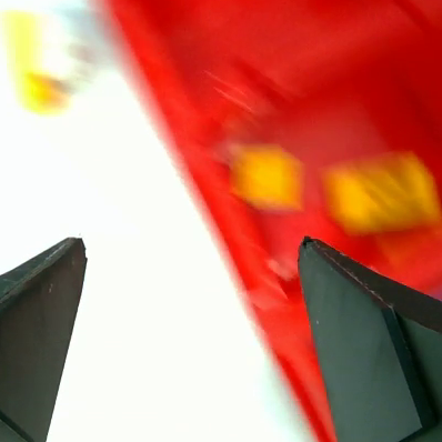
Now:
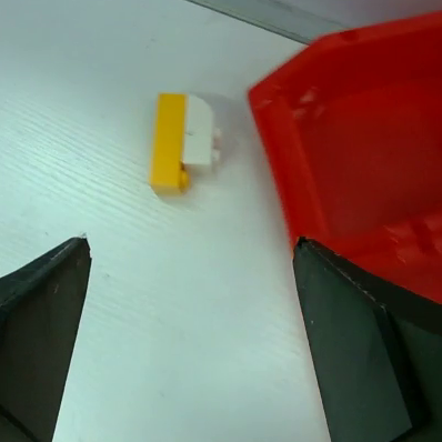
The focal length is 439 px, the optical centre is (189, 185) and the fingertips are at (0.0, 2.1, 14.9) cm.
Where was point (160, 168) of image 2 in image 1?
[29, 88]
